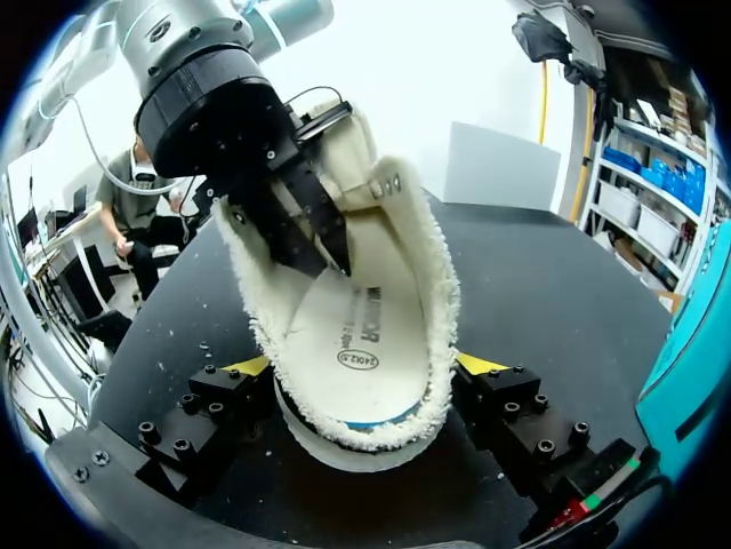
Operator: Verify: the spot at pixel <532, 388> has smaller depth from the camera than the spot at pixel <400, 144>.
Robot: Yes
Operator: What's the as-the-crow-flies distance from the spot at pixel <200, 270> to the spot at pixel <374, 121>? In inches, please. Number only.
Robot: 58.5
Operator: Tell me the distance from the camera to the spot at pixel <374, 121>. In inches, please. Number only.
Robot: 52.2
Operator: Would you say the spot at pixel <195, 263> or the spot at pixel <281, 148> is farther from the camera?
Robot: spot at pixel <195, 263>
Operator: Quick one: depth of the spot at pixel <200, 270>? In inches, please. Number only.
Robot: 8.0
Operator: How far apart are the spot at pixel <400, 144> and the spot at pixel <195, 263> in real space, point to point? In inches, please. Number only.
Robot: 60.0
